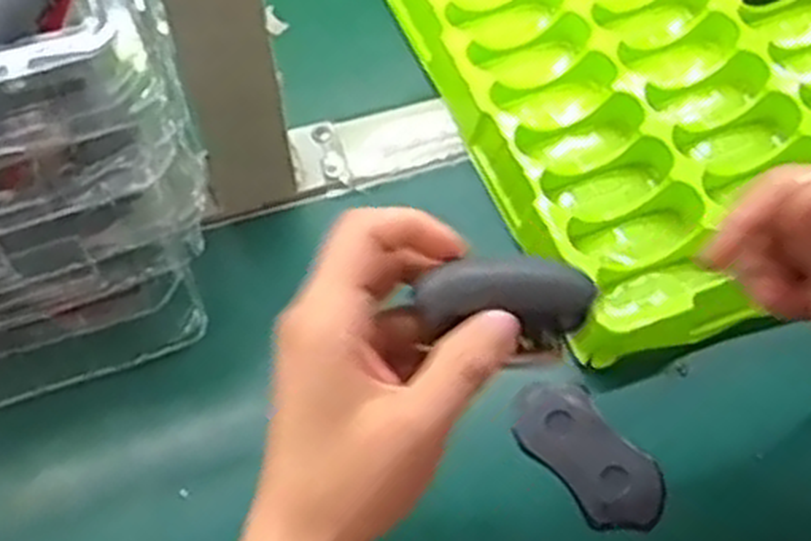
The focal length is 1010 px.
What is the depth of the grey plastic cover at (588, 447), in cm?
47.6
